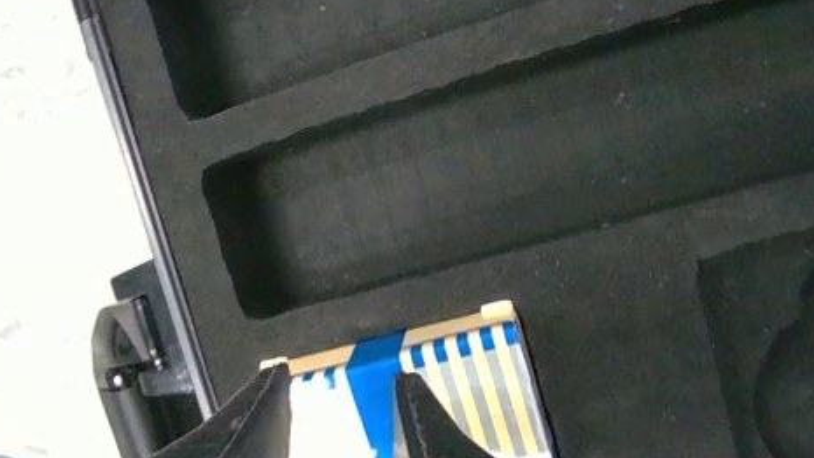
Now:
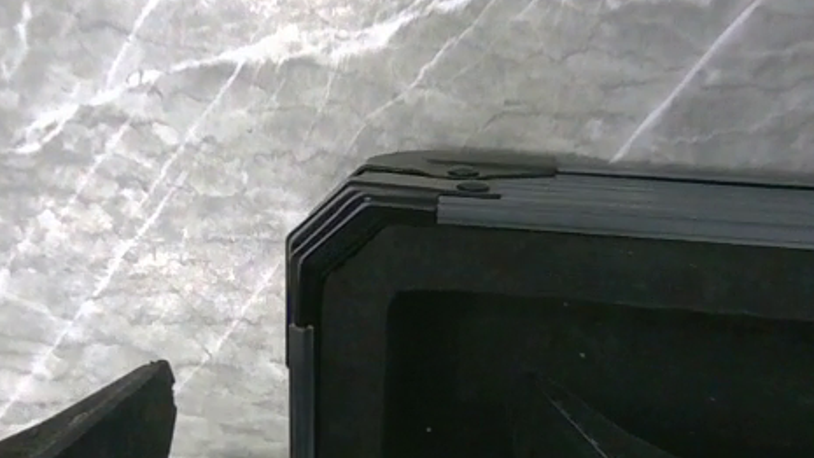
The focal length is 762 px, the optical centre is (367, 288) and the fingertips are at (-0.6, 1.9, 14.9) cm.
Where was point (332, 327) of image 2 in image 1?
[109, 12]
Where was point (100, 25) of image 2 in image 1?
out of view
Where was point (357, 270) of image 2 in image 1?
out of view
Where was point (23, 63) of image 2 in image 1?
out of view
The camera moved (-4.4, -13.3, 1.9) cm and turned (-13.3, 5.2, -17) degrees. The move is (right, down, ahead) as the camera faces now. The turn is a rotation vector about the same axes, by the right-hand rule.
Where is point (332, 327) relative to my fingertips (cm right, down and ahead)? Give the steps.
In image 1: (109, 12)
Lens distortion: small
With the camera's turn undone = (109, 12) rotated by (13.3, -5.2, 17) degrees = (127, -313)
Disparity in y = -313 - 327 = -640 px
Pixels from centre = -313 - 288 = -601 px
Depth = (focal length · move down - pixels from centre · move ahead) / disparity = (762 · (-13.3) - (-601) · 1.9) / (-640) = (-10134.6 - (-1141.9)) / (-640) = -8992.7 / (-640) = 14.1 cm
Right of the camera = (x - centre x) · depth / focal length = (332 - 367) · 14.1 / 762 = -0.6 cm
Down from the camera = (y - centre y) · depth / focal length = (327 - 288) · 14.1 / 762 = 0.7 cm
From the fingertips = (right, down, depth) - fingertips = (-0.6, 0.7, 14.1) - (-0.6, 1.9, 14.9) = (0.0, -1.2, -0.8) cm
Would closing now pinch that exact spot? maybe
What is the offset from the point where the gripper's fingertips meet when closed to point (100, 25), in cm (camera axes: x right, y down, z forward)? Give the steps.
In image 1: out of view, so can't triangulate
Depth ≈ 18.2 cm
Right of the camera = (x - centre x) · depth / focal length = (100 - 367) · 18.2 / 762 = -6.4 cm
Down from the camera = (y - centre y) · depth / focal length = (25 - 288) · 18.2 / 762 = -6.3 cm
From the fingertips = (right, down, depth) - fingertips = (-6.4, -6.3, 18.2) - (-0.6, 1.9, 14.9) = (-5.8, -8.2, 3.3) cm
Would closing now pinch that exact spot? no
